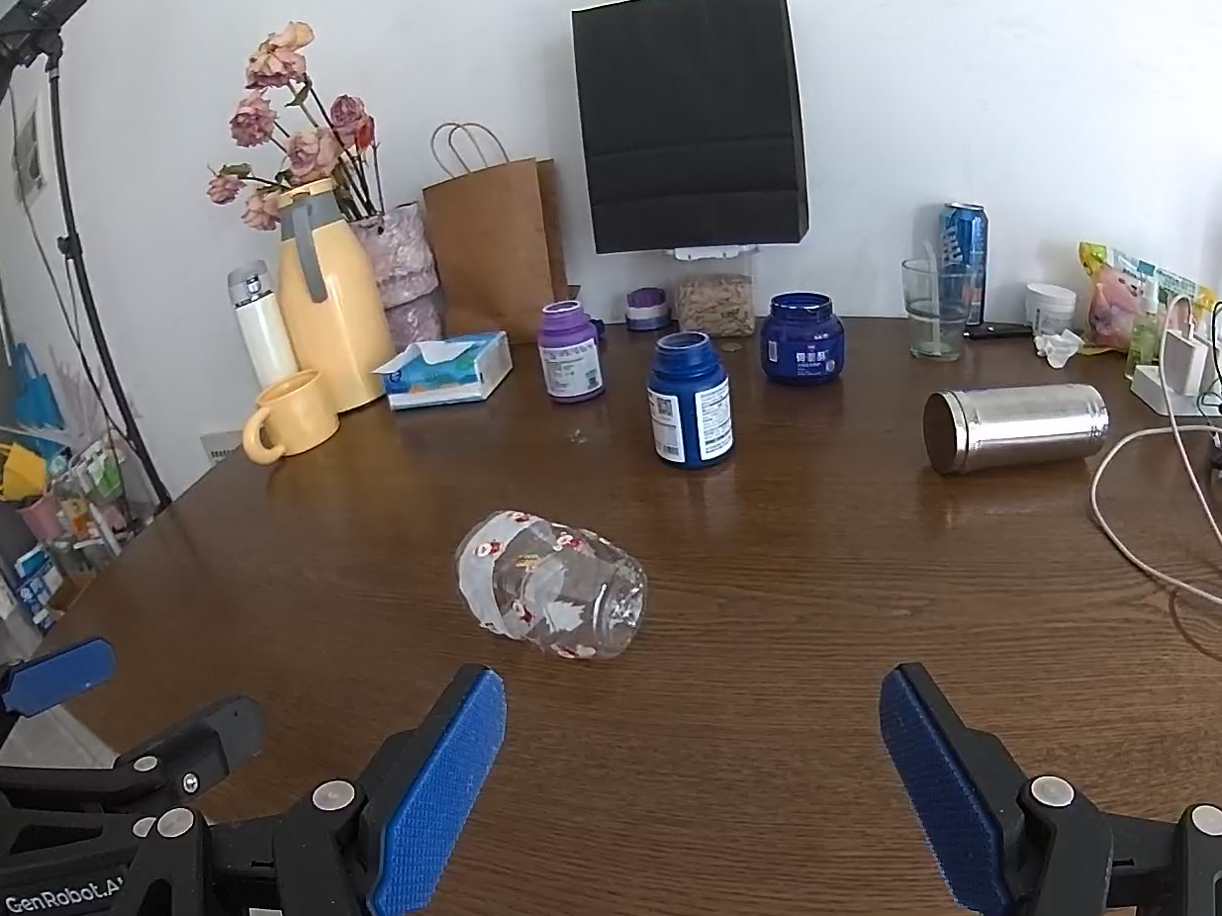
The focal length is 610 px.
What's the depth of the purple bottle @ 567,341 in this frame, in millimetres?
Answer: It's about 587mm away.
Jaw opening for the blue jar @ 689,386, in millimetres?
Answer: Roughly 61mm.
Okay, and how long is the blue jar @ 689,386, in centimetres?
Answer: I'd guess 10.8cm.
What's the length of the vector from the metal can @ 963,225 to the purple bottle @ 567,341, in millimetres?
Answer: Approximately 501mm.
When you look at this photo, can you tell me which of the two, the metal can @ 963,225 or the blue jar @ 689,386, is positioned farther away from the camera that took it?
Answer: The metal can lies farther out.
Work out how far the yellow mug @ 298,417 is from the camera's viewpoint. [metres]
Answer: Its depth is about 0.600m.
